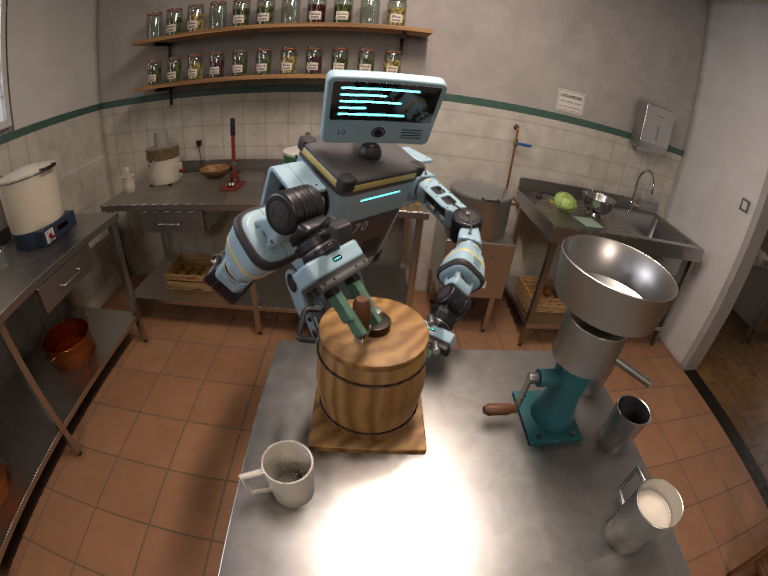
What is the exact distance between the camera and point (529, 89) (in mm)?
2086

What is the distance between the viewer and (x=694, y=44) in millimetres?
1753

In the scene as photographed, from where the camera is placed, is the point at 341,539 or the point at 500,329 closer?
the point at 341,539

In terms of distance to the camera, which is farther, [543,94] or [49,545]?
[543,94]

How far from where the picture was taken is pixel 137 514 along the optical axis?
1203 mm

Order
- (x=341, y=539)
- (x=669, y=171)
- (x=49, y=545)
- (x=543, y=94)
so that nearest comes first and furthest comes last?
(x=341, y=539), (x=49, y=545), (x=543, y=94), (x=669, y=171)

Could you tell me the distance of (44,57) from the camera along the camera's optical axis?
1318mm

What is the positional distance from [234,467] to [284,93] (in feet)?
6.911

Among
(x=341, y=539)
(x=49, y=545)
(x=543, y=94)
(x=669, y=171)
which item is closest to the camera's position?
(x=341, y=539)

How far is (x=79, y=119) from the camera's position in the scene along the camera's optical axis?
5.970 feet

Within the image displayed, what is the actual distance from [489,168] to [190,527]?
2.608 metres

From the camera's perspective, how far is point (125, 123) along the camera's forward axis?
2.100m

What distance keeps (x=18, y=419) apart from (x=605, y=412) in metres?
2.444

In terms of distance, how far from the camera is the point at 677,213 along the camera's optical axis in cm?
237.3

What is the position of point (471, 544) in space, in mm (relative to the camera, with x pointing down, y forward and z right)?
(455, 559, 155)

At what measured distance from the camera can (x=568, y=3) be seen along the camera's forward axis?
1745 millimetres

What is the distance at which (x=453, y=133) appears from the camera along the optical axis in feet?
7.410

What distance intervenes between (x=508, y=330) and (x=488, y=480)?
6.519ft

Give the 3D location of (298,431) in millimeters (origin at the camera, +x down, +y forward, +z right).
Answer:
(302, 751, -180)

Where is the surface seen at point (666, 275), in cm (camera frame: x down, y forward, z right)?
(-2.4, 59.2, 54.2)

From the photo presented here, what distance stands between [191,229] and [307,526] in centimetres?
176.5

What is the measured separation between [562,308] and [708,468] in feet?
4.839

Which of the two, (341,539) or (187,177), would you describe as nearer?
(341,539)
